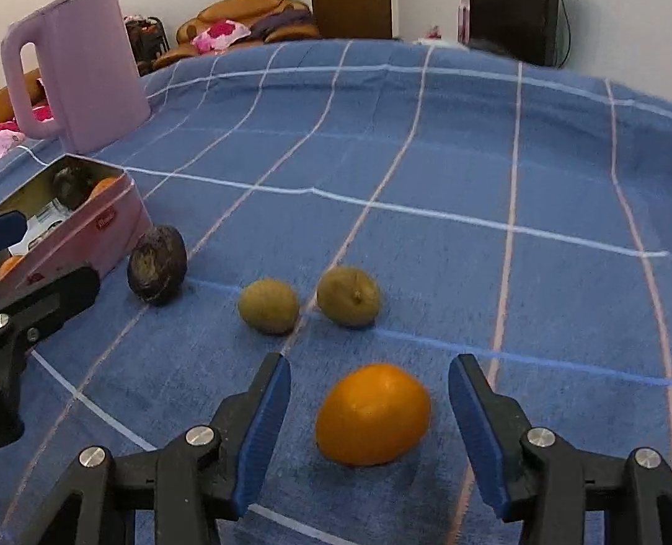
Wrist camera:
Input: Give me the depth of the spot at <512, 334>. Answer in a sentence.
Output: The photo places the spot at <512, 334> at a depth of 157 millimetres.
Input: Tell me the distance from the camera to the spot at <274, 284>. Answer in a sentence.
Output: The camera depth at the spot at <274, 284> is 169 millimetres.
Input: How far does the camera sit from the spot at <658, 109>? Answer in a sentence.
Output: The estimated depth of the spot at <658, 109> from the camera is 226 millimetres.
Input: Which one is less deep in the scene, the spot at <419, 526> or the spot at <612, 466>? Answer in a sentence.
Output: Between the spot at <419, 526> and the spot at <612, 466>, the one closer to the camera is the spot at <612, 466>.
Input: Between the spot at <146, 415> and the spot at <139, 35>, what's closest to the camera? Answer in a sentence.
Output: Comparing the spot at <146, 415> and the spot at <139, 35>, the smaller distance from the camera belongs to the spot at <146, 415>.
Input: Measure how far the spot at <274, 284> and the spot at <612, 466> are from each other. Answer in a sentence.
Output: The distance from the spot at <274, 284> to the spot at <612, 466> is 146 millimetres.
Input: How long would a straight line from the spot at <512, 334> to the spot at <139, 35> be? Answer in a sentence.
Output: The direct distance between the spot at <512, 334> and the spot at <139, 35> works out to 4216 millimetres.
